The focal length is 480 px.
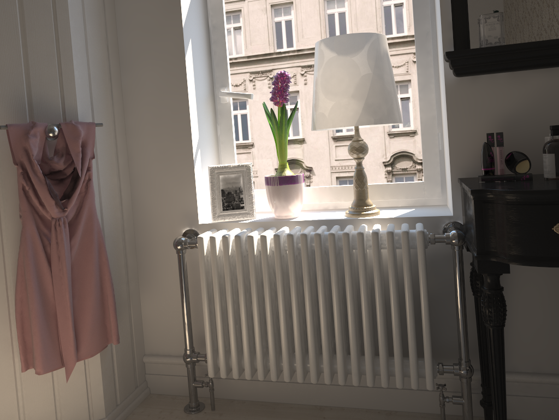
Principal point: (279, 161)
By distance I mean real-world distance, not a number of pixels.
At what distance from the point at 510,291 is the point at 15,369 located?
5.47 ft

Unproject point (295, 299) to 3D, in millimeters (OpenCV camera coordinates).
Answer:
(55, 470, 1644)

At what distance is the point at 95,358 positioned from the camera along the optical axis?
171cm

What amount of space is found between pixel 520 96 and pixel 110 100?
148cm

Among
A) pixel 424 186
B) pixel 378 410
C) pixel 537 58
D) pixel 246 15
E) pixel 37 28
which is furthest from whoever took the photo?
pixel 246 15

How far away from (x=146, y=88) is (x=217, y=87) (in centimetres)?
32

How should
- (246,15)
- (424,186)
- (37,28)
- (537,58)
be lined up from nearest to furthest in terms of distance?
(537,58)
(37,28)
(424,186)
(246,15)

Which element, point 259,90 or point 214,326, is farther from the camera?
point 259,90

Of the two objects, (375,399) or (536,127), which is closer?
(536,127)

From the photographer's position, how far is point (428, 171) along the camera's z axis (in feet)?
6.23

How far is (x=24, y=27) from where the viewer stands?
161 centimetres

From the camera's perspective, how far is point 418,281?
5.56 ft

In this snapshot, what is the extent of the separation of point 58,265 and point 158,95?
730mm

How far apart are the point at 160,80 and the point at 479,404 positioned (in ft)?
5.44

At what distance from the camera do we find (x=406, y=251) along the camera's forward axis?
5.05 ft

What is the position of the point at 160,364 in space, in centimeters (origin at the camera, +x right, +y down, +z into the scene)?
(-49, 83, 197)

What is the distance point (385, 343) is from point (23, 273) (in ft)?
3.92

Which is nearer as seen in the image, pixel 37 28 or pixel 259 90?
pixel 37 28

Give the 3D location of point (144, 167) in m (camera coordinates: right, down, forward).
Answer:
(-0.55, 0.03, 1.95)

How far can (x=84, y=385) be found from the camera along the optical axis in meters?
1.69

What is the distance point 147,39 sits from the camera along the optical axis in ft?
6.28

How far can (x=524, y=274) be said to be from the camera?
1.60 metres

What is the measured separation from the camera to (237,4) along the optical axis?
2.08 metres
